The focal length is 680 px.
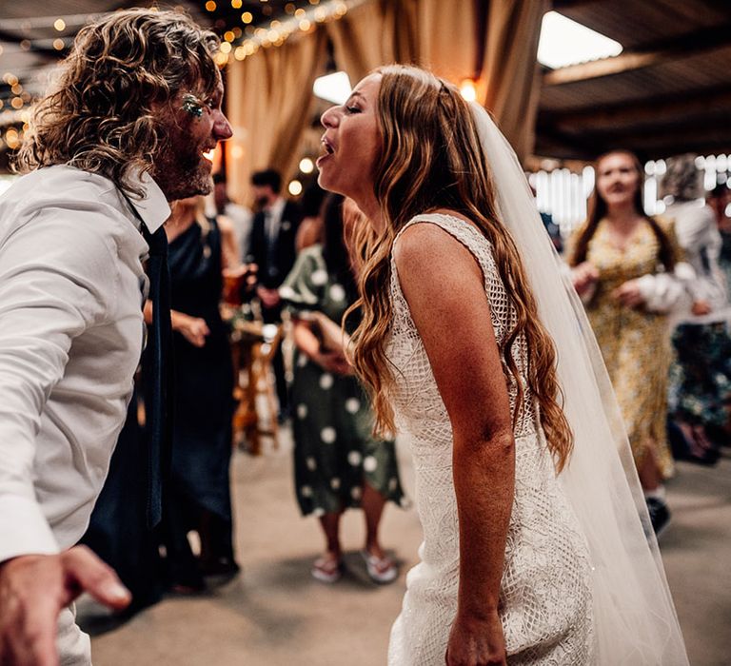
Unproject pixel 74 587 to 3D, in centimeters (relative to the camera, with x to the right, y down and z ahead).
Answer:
(-21, 19, 49)

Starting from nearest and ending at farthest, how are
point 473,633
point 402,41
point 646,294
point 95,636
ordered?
point 473,633 → point 95,636 → point 646,294 → point 402,41

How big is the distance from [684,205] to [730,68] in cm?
422

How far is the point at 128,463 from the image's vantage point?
255cm

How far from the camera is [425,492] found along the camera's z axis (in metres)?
1.19

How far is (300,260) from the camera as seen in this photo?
9.28 feet

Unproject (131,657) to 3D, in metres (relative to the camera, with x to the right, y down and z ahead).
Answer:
(-0.79, 1.10, 2.29)

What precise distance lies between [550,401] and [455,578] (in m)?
0.34

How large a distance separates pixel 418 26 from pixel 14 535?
3.95 meters

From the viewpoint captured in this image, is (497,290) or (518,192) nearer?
(497,290)

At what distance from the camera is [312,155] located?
9258mm

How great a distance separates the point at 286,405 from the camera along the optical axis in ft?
18.2

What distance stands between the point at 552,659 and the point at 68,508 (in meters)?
0.76

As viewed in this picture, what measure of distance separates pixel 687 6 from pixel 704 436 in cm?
328

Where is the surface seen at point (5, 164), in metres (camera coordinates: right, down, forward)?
(-6.30, -2.95, 11.85)

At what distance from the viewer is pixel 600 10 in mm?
5574

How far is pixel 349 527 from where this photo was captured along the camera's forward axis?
11.3ft

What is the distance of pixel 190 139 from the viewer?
1.08m

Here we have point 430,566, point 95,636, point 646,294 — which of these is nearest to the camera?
point 430,566

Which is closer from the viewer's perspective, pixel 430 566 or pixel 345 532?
pixel 430 566

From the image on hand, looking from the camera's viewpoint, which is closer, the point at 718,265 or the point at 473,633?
the point at 473,633

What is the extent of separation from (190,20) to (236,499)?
313 cm

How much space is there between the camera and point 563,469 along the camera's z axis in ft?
4.33
